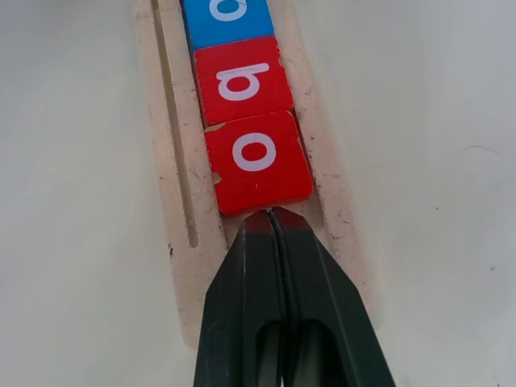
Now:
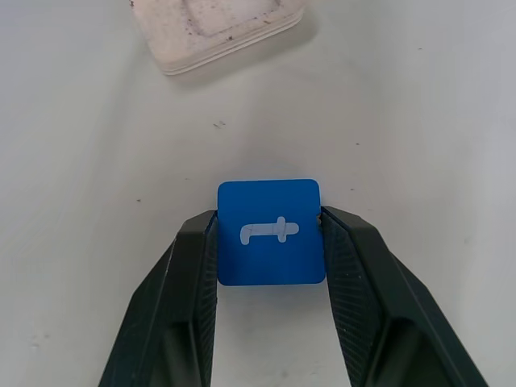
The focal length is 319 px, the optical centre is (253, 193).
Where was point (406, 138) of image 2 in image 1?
out of view
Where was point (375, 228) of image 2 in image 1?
on the gripper
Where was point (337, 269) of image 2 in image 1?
on the gripper
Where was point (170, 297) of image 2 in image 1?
on the gripper
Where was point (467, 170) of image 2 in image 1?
out of view
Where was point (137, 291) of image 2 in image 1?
on the gripper
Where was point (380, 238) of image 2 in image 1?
on the gripper
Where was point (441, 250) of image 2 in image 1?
out of view
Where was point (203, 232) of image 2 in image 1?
on the gripper
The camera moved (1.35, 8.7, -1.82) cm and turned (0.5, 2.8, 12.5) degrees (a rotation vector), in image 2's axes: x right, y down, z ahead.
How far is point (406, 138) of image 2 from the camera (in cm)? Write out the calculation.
In image 1: out of view, so can't triangulate
Estimated depth ≈ 11.8 cm
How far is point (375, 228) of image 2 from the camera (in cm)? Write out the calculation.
In image 1: it moves with the camera, so can't triangulate
Estimated depth ≈ 7.5 cm
